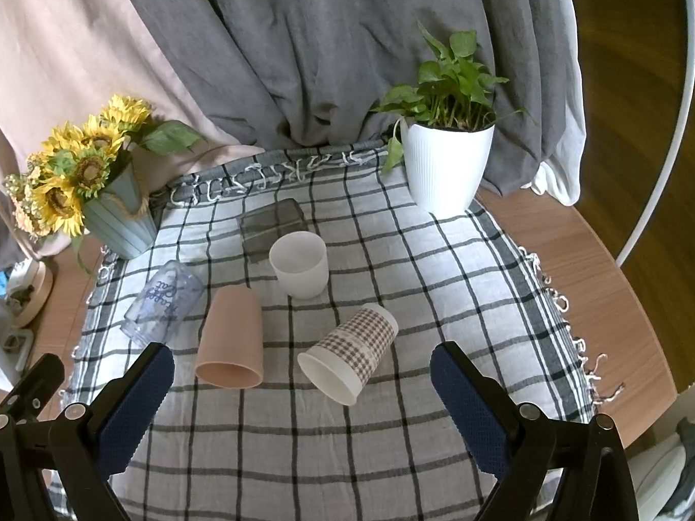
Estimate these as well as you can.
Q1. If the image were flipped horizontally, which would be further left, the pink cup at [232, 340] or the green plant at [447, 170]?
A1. The green plant.

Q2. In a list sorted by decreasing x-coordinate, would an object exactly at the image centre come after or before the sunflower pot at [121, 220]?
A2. Before.

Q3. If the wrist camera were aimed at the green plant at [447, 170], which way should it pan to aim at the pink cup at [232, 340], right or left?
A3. Left.

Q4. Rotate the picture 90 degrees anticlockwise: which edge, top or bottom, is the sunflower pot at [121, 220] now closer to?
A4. Bottom.

